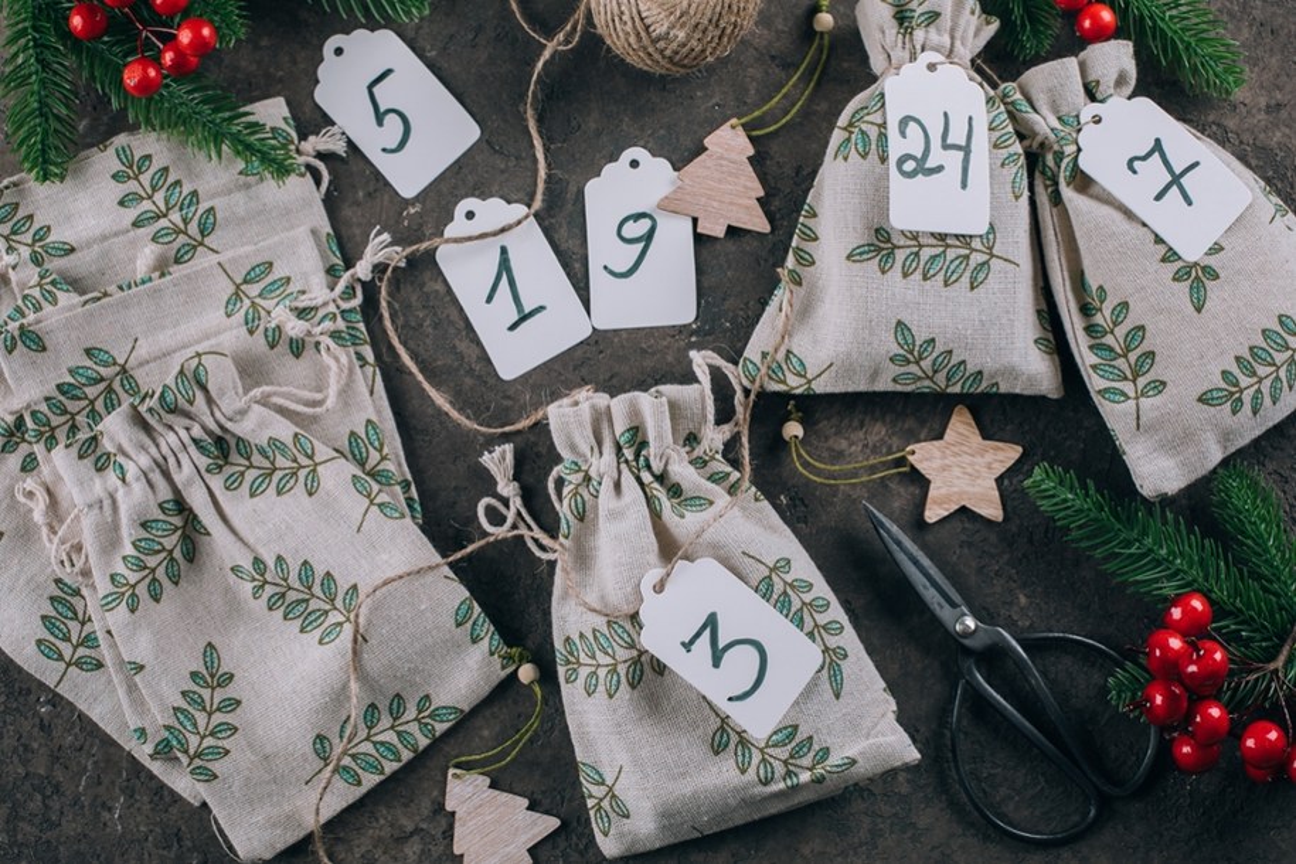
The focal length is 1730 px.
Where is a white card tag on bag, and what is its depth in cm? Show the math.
Position in the image: (727, 643)
Edge pixels: (648, 574), (795, 700)
Span in the image = √((795 - 648)² + (700 - 574)²) = 194 px
True span ≈ 6.1 cm
Depth = focal length × true span / span in the image = 1730 × 6.1 / 194 = 54.4 cm
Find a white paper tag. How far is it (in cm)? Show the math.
Position in the image: (638, 247)
Edge pixels: (628, 150), (646, 326)
Span in the image = √((646 - 628)² + (326 - 150)²) = 177 px
True span ≈ 6.0 cm
Depth = focal length × true span / span in the image = 1730 × 6.0 / 177 = 58.6 cm
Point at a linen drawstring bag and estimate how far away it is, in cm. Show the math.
Position in the image: (642, 700)
Edge pixels: (612, 398), (752, 819)
Span in the image = √((752 - 612)² + (819 - 398)²) = 444 px
True span ≈ 14.1 cm
Depth = focal length × true span / span in the image = 1730 × 14.1 / 444 = 54.9 cm
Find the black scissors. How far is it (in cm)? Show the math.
Position in the image: (1040, 691)
Edge pixels: (867, 504), (1096, 819)
Span in the image = √((1096 - 867)² + (819 - 504)²) = 389 px
True span ≈ 12.5 cm
Depth = focal length × true span / span in the image = 1730 × 12.5 / 389 = 55.6 cm
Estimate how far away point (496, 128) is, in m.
0.594
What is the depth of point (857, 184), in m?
0.559
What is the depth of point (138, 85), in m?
0.543
